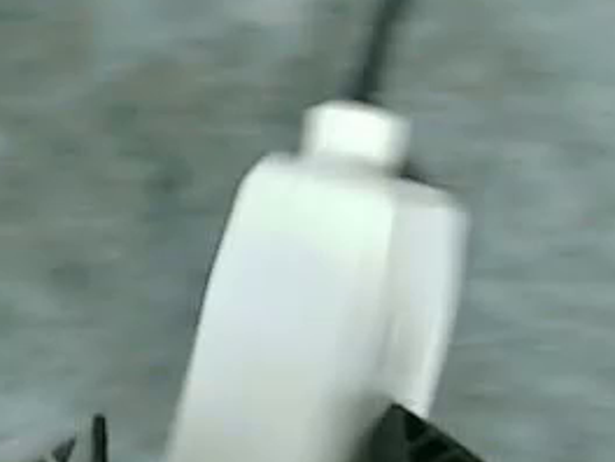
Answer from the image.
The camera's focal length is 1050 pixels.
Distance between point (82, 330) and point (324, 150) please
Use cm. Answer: 4.6 centimeters
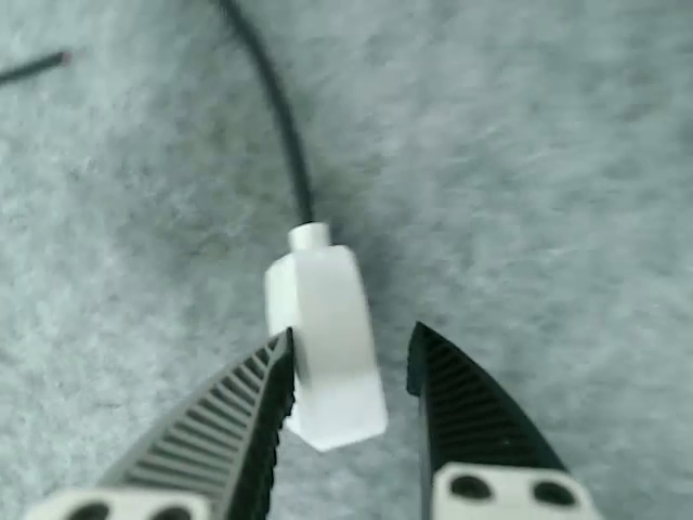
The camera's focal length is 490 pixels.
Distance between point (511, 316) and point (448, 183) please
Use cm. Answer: 4.3 centimeters
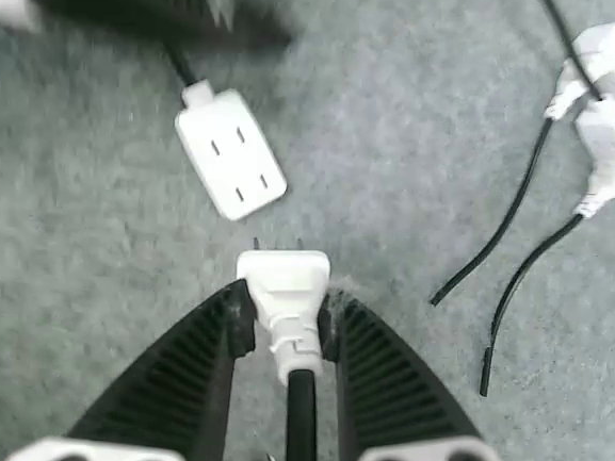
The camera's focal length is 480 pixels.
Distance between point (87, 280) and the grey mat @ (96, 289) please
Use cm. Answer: 0.5 centimeters
